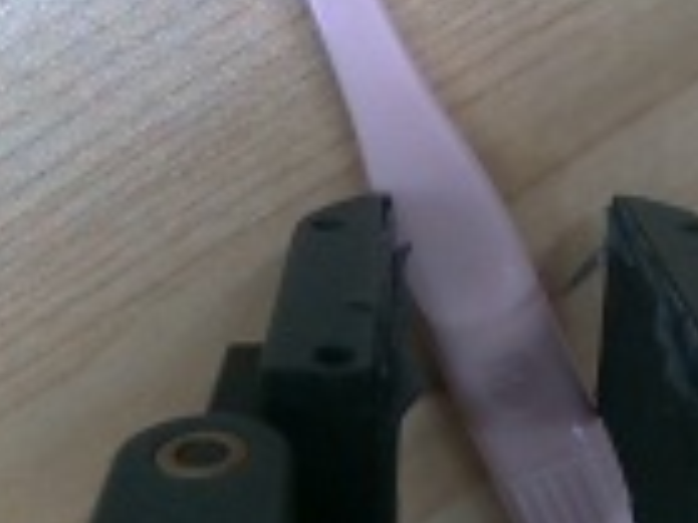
From the viewpoint of this photo, the toothbrush at x=374, y=82 is 4.2 in away.
The estimated depth of the spot at x=243, y=304 from the camera is 4.4 in.
The actual distance between the toothbrush at x=374, y=82 and the spot at x=268, y=374 is close to 1.6 in.
Between the spot at x=268, y=374 and the spot at x=123, y=143, the object deeper in the scene is the spot at x=123, y=143.
A string stretched from the spot at x=288, y=2 to the spot at x=258, y=274 would measure 1.1 in.
